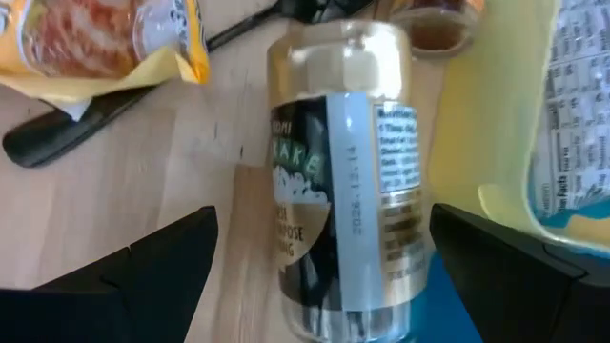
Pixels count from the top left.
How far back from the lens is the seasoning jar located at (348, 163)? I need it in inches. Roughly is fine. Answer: 4
